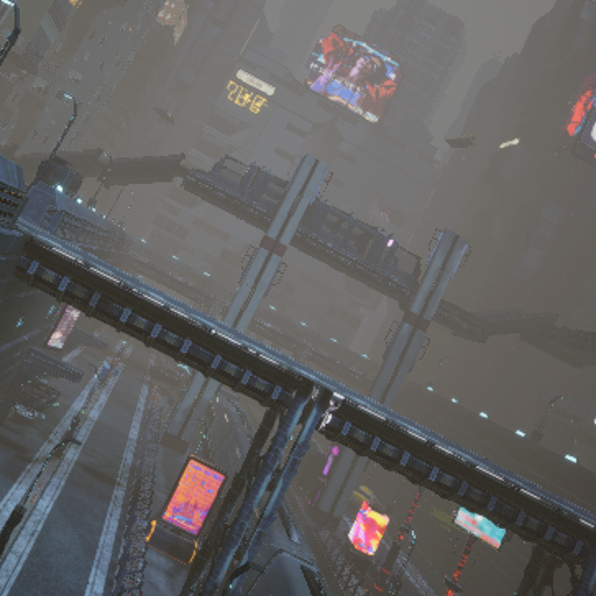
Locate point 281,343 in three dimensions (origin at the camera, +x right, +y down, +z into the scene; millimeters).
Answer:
(-2783, 5676, 73256)

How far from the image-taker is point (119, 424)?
141ft

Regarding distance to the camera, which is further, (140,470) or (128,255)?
(128,255)

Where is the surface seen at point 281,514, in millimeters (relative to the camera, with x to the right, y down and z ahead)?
(-1111, 10337, 27965)

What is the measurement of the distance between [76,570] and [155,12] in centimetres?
7044

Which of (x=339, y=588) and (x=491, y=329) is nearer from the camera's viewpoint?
(x=339, y=588)

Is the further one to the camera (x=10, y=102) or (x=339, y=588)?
(x=10, y=102)

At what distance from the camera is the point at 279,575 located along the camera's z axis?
24.6 metres

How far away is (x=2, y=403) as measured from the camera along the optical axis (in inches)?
1223

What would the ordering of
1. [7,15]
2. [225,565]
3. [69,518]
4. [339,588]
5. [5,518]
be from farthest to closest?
[7,15] > [339,588] > [69,518] > [5,518] > [225,565]

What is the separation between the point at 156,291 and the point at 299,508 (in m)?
32.1

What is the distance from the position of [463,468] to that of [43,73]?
6317 centimetres

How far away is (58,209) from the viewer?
24170 millimetres

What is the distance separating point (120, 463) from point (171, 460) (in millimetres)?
6403

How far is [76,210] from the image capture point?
2713 cm

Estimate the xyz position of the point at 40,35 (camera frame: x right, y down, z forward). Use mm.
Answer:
(-25503, -25910, 45604)

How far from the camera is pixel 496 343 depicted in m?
86.0

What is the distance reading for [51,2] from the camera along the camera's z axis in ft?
143

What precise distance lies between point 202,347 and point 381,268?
29.5 metres

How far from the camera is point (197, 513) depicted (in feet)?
118

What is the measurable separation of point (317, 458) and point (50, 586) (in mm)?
34365

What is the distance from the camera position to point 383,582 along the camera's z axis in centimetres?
3933

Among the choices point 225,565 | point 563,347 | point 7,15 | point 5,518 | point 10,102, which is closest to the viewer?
point 225,565
